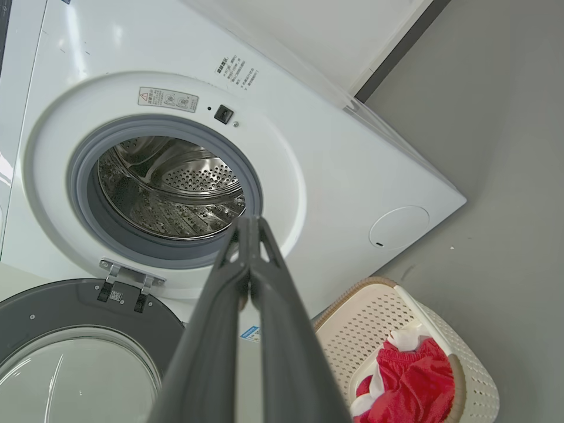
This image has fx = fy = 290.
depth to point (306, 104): 40.6 cm
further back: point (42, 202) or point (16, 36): Point (42, 202)
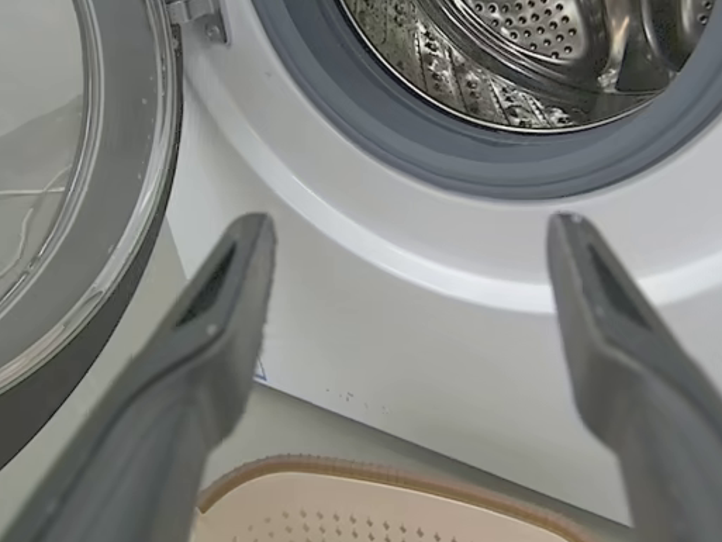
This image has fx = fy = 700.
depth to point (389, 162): 50.5 cm
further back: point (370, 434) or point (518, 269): Point (370, 434)
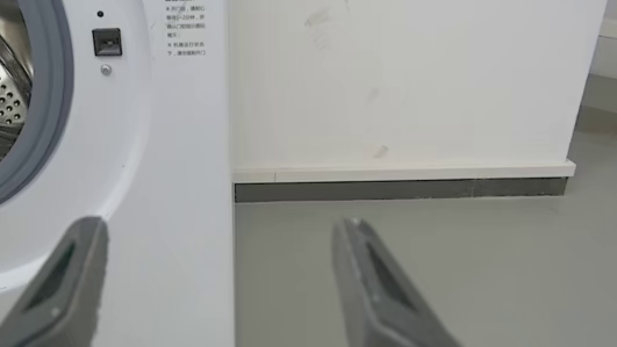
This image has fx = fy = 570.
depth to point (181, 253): 52.4 cm
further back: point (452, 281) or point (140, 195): Point (452, 281)
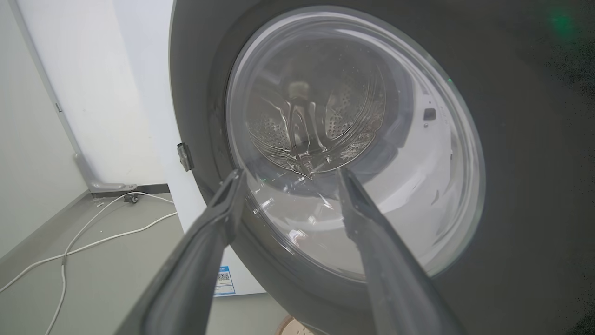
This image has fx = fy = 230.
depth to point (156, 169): 105.3 cm
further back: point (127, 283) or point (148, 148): Point (148, 148)
